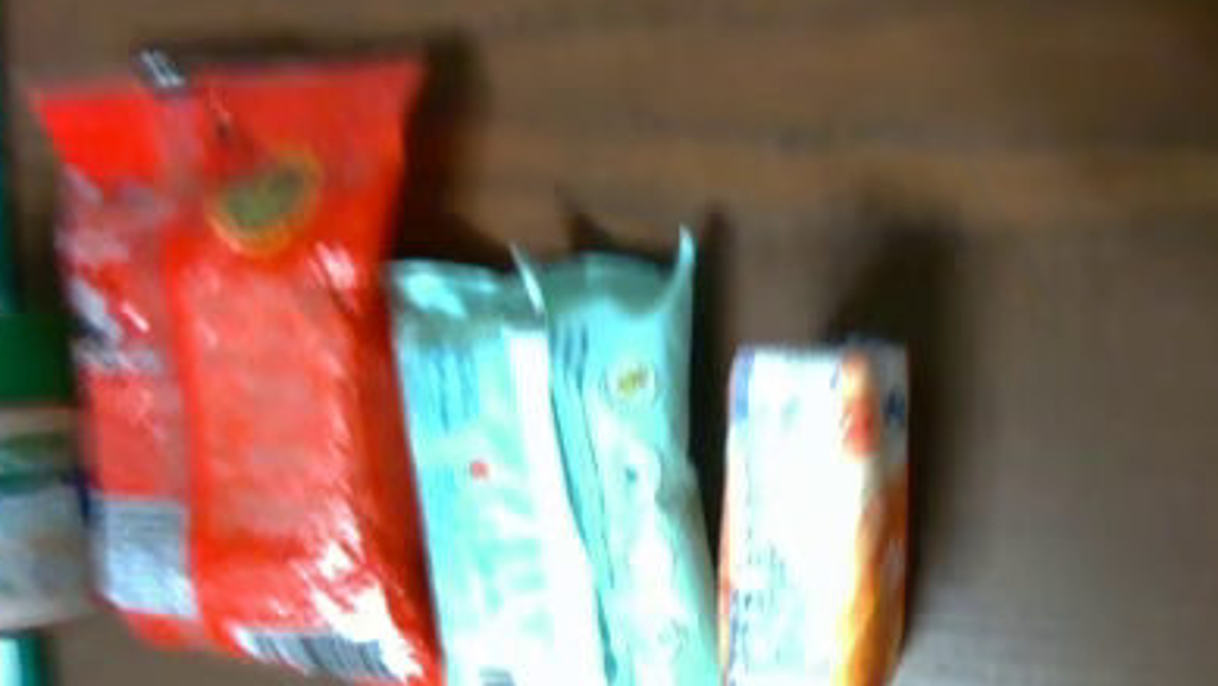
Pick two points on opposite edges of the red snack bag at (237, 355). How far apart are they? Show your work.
Real span ≈ 14.5 cm
Edges: (228, 71), (248, 657)
Span in pixels = sqrt((248 - 228)^2 + (657 - 71)^2) = 586 px
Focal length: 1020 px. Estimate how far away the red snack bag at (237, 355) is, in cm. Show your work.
Depth = focal length * real span / span in pixels = 1020 * 14.5 / 586 = 25.2 cm
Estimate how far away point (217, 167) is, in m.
0.248
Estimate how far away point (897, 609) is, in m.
0.204
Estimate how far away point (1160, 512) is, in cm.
21.0
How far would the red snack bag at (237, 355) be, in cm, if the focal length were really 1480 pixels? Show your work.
Depth = focal length * real span / span in pixels = 1480 * 14.5 / 586 = 36.6 cm
